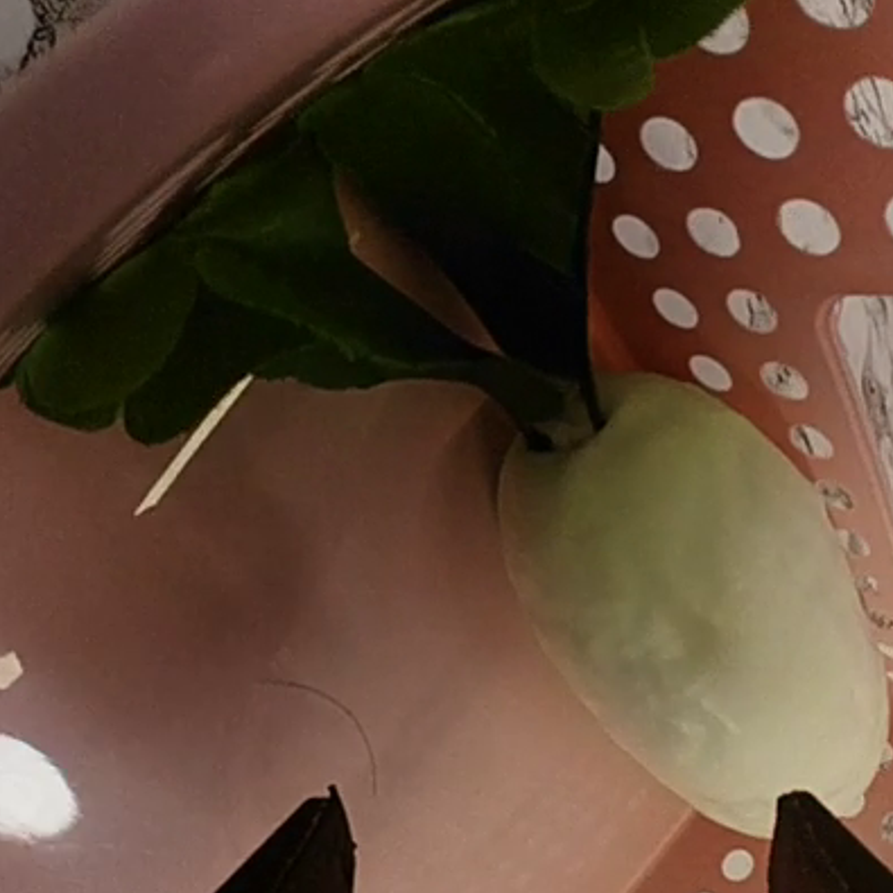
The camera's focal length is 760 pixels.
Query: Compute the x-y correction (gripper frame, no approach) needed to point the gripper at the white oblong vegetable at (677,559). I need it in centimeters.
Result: Right: 1.8 centimetres; up: 2.3 centimetres
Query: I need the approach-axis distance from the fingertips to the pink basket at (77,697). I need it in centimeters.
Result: 0.6 centimetres
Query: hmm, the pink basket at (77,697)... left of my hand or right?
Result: Left
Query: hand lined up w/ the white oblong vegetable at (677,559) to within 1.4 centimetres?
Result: No
